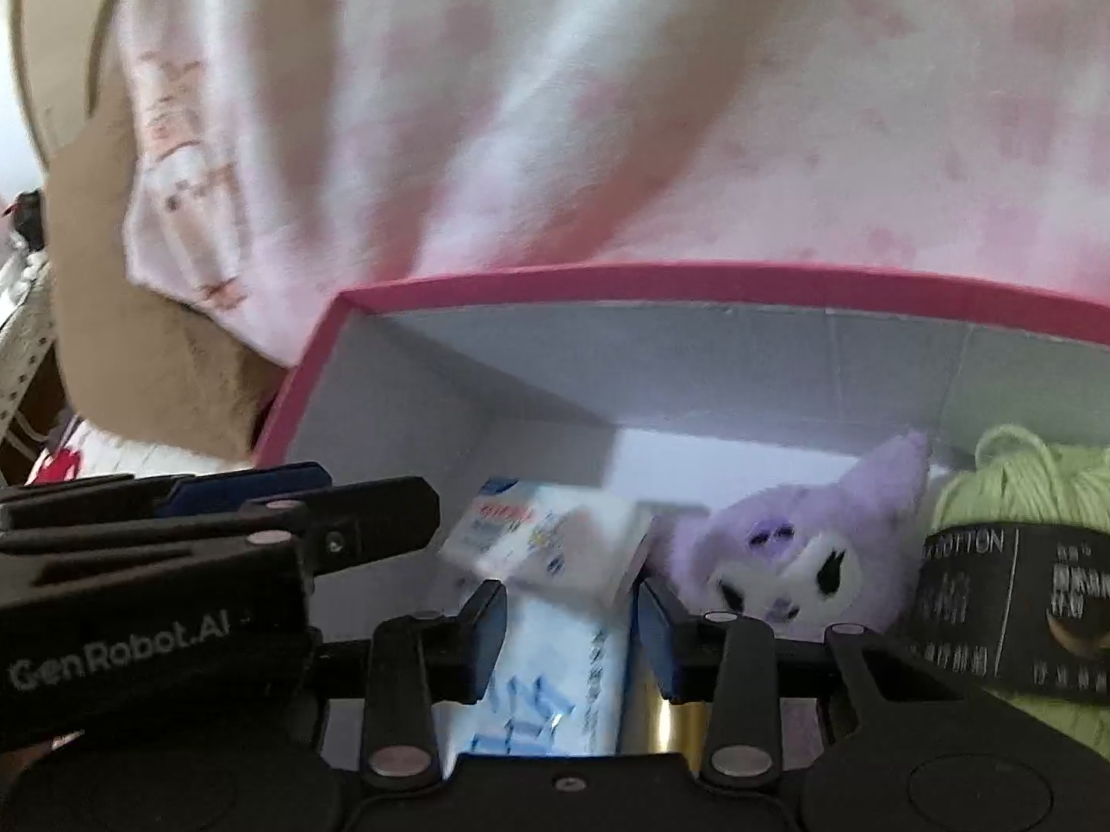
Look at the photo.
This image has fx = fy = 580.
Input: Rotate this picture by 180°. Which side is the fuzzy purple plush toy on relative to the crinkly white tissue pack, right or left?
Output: Left.
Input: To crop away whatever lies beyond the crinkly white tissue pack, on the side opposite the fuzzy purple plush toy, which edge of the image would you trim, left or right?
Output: Left.
